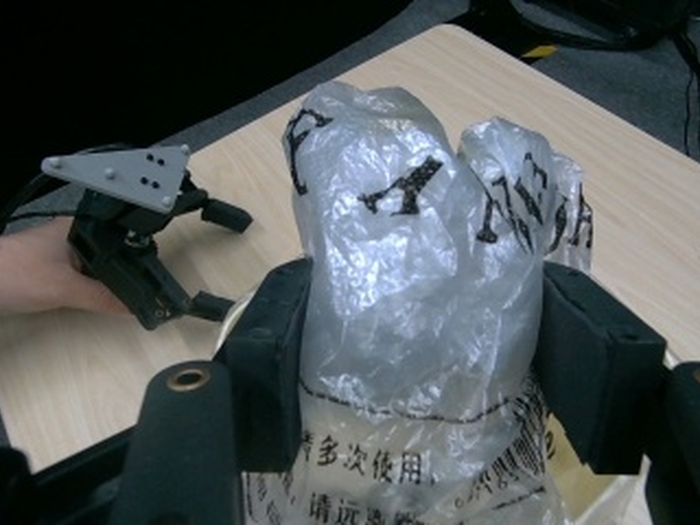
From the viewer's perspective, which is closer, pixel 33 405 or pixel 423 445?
pixel 423 445

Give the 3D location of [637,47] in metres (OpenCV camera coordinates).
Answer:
(0.959, -0.719, 1.515)

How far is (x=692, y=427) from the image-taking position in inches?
2.23

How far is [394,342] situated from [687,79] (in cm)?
179.1

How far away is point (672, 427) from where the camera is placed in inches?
2.43

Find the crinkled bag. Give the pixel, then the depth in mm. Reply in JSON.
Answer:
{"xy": [421, 219], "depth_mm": 86}

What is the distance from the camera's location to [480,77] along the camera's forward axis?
0.523m

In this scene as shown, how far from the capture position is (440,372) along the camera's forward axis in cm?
8.1

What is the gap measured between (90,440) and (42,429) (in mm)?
40

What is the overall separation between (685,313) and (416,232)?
362 mm

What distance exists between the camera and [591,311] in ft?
0.249

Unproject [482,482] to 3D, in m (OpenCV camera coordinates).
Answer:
(0.023, 0.038, 0.082)

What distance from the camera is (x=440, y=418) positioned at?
8.1 centimetres

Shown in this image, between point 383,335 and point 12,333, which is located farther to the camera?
point 12,333

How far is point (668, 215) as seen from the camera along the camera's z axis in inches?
15.65

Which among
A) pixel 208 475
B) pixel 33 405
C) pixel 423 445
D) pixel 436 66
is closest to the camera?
pixel 208 475

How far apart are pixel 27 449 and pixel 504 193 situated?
396mm

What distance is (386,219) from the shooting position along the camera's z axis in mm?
86
